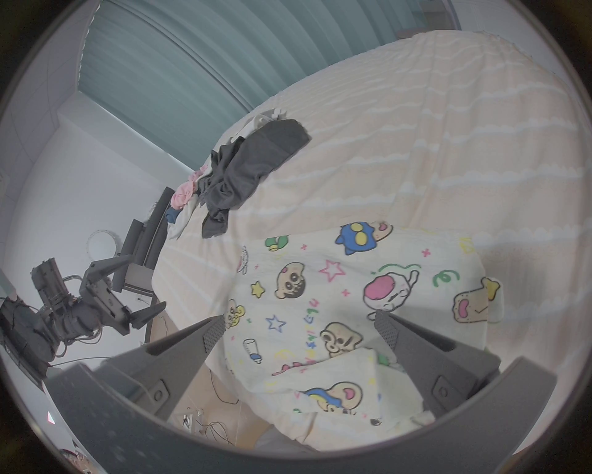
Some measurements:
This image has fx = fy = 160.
The camera's distance to point (324, 146) comes out to 31.2 cm.
Measured from the camera, point (351, 381) is 10.9 cm away.
From the lens, point (274, 114) is about 52.6 cm away.
The distance separating point (274, 114) and point (324, 146) is roughly 38.4 cm.
Relative to the camera, point (253, 208) is deeper than point (427, 244) by 24.9 cm.
The camera's distance to point (323, 211) comes out to 24.8 cm.
Point (263, 242) appears at a camera distance of 24.9 cm.
